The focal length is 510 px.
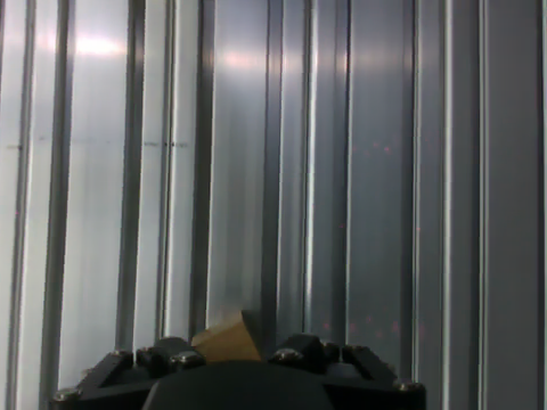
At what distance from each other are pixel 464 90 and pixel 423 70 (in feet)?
0.09

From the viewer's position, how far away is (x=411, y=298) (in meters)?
0.30

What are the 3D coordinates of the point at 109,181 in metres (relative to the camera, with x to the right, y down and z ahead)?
(-0.092, -0.013, 0.286)

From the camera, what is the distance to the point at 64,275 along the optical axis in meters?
0.28

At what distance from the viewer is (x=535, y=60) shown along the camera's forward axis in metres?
0.31

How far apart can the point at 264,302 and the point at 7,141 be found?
0.17 meters

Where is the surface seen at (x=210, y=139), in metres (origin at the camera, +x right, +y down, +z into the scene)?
(-0.036, -0.037, 0.292)

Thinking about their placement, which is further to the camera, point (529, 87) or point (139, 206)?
point (529, 87)

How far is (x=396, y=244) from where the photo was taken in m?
0.30

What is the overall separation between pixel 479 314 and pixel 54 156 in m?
0.26

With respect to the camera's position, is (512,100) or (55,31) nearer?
(55,31)

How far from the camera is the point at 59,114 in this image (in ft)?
0.94

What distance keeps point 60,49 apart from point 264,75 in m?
0.12

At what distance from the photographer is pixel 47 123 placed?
0.28 metres

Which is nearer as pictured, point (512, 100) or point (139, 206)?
point (139, 206)

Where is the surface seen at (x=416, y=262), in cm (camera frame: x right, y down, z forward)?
(8.1, 3.3, 29.8)

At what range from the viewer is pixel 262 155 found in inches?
11.58

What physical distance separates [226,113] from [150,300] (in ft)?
0.37

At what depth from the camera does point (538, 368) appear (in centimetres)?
30.1

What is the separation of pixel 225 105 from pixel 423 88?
0.12m

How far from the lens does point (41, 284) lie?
280mm
